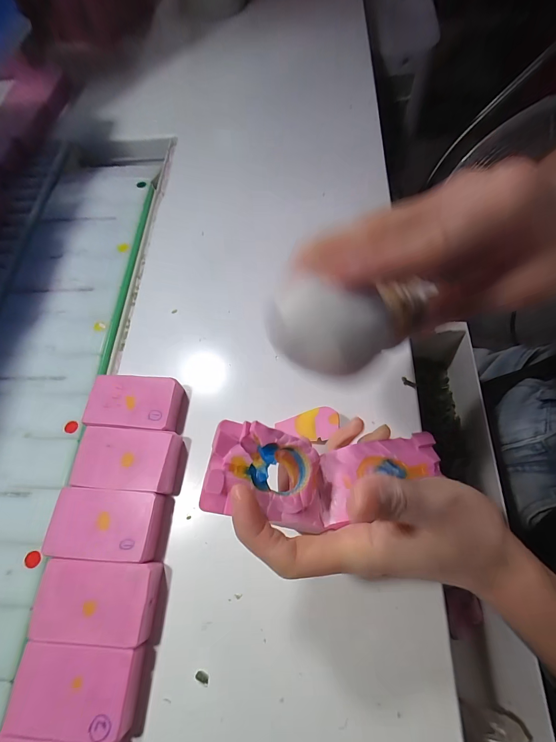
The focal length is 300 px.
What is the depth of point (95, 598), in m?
0.187
